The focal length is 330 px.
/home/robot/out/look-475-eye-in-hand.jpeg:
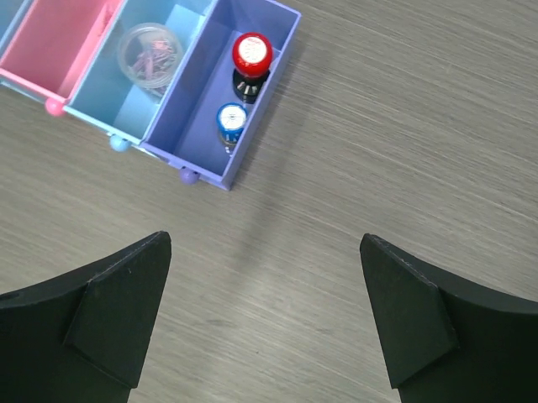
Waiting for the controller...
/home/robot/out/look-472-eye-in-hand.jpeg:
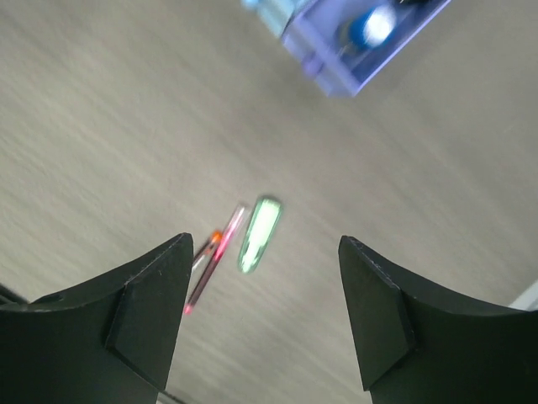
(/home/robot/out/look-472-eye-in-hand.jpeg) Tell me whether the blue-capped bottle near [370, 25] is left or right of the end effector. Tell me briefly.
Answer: From what I can see, right.
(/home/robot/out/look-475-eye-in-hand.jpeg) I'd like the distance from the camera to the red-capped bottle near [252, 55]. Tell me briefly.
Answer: I'd say 27.5 cm.
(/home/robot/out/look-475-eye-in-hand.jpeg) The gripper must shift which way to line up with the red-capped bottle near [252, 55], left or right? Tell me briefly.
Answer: Left, as far as I can tell.
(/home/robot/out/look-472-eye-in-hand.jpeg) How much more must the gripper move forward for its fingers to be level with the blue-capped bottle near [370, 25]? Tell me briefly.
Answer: I'd say 18.5 cm.
